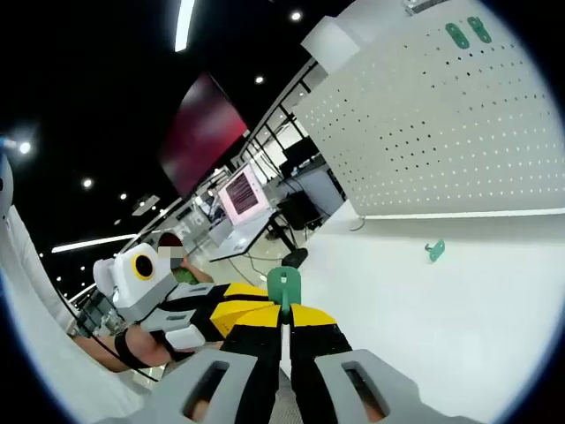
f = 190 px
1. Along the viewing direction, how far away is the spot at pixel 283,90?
That's 3.78 m.
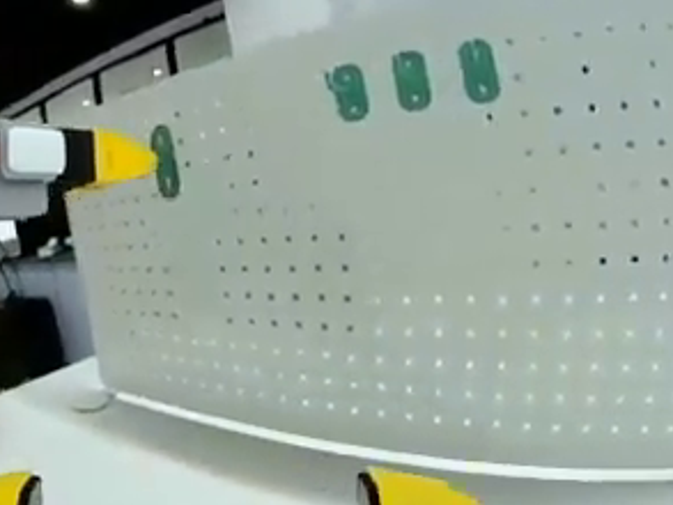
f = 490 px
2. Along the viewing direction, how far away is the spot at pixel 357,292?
That's 0.40 m.
